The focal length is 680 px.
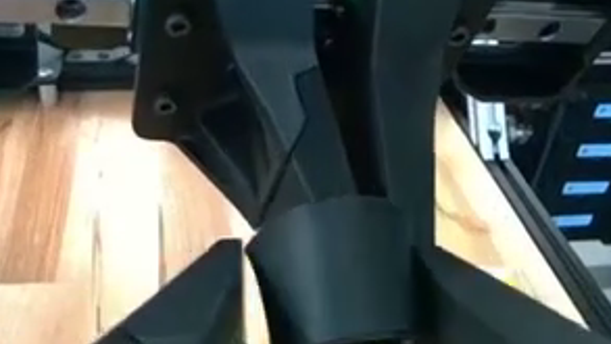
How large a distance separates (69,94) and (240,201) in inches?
16.28

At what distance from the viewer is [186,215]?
0.41 m

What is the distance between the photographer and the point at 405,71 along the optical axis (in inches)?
5.24

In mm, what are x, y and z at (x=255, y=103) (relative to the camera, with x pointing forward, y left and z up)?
(125, 9, 13)

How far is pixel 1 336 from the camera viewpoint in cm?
32.7

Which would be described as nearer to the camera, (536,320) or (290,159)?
(536,320)

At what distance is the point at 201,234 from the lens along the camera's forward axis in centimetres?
39.9

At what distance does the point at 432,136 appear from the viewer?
0.425 ft

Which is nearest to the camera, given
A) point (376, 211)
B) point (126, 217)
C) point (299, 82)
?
point (376, 211)

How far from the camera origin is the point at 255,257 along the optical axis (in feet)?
0.35

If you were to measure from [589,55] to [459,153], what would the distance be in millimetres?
305

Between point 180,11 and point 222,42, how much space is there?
0.01 metres

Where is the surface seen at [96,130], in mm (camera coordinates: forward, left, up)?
(477, 150, 30)

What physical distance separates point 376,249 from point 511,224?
35.4 centimetres

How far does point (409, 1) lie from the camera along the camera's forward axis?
0.14 m

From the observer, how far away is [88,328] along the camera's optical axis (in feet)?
1.10

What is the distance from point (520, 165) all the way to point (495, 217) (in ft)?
0.70

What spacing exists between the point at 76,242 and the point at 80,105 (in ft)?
0.51

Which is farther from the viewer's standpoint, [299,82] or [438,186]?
[438,186]

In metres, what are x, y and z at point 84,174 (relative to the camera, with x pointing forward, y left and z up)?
(0.436, 0.145, -0.001)

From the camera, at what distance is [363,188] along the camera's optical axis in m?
0.13

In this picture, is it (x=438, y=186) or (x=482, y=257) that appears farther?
(x=438, y=186)

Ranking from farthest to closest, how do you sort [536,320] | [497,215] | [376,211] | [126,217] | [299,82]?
1. [497,215]
2. [126,217]
3. [299,82]
4. [376,211]
5. [536,320]
